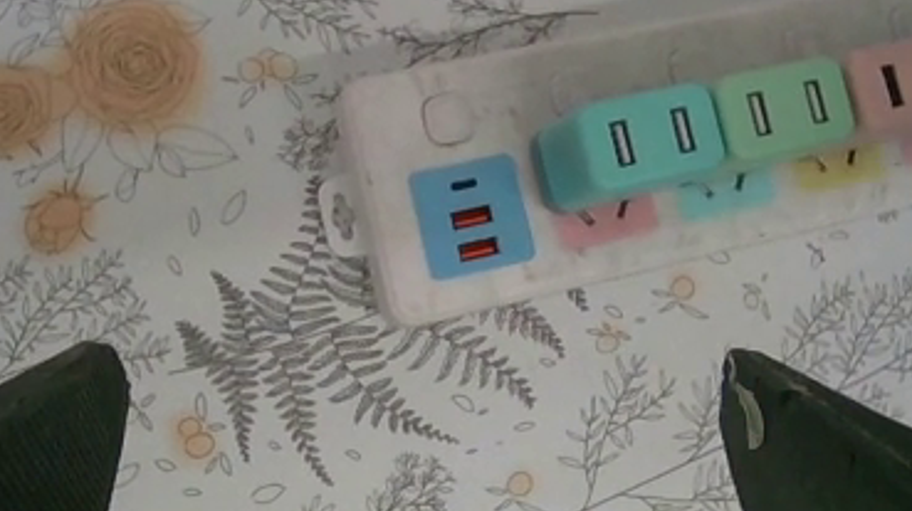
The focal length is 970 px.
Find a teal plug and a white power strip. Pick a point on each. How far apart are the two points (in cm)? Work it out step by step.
Teal plug: at (631, 144), depth ≈ 25.9 cm
White power strip: at (456, 112), depth ≈ 29.9 cm
Difference across the image ≈ 4.7 cm
Depth difference = 29.9 - 25.9 = 4.0 cm
Total distance = √(difference across the image² + depth difference²) = √(4.7² + 4.0²) = 6.2 cm
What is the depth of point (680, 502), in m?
0.33
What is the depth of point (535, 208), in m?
0.30
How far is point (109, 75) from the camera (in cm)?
31.3
